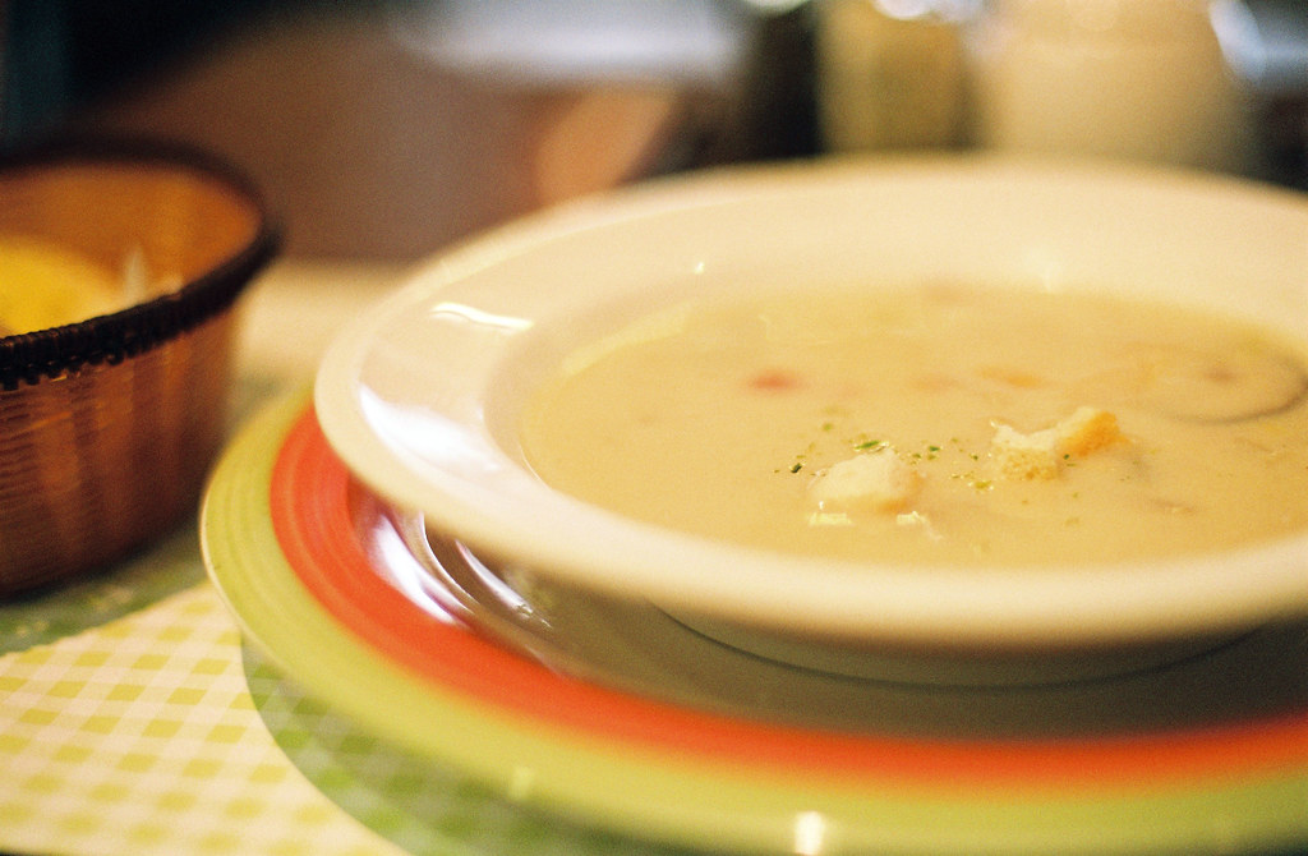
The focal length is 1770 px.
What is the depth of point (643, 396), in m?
0.340
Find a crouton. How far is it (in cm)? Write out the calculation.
Location: (1051, 443)
Endpoints: (991, 461), (1115, 424)
Apparent span = √((1115 - 991)² + (461 - 424)²) = 129 px
Actual span ≈ 2.2 cm
Distance = focal length × actual span / apparent span = 1770 × 2.2 / 129 = 30.2 cm
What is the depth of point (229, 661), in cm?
29.9
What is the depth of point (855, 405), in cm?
33.6
